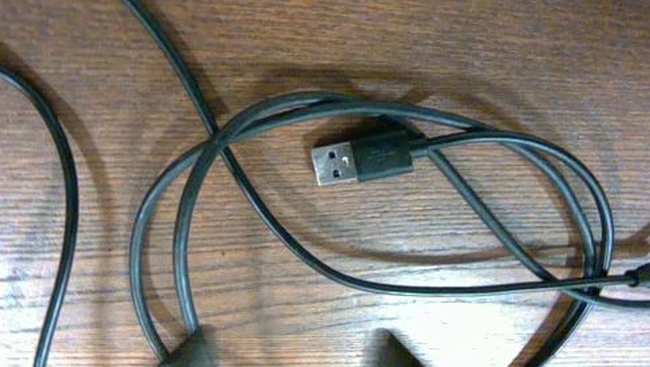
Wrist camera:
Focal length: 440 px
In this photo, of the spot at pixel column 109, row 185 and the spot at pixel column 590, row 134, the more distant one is the spot at pixel column 590, row 134.
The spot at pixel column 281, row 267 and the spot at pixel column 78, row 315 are 7.3 centimeters apart.
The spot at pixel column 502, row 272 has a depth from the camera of 16.7 centimeters.
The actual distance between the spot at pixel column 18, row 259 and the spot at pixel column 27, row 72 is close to 6.0 centimeters.
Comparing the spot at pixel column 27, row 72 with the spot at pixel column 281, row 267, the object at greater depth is the spot at pixel column 281, row 267.
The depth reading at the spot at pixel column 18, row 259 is 13.5 centimeters.
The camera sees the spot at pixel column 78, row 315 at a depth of 14.5 centimeters.
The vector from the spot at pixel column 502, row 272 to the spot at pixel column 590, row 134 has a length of 5.7 centimeters.
